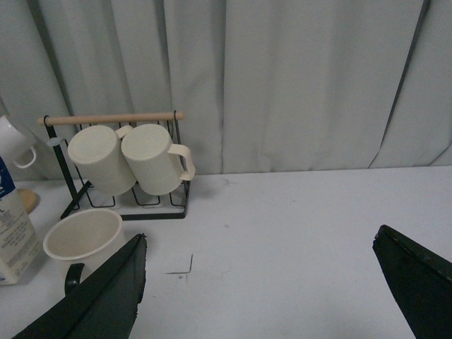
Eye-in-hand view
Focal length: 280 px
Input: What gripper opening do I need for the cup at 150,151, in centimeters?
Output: 8.3 centimeters.
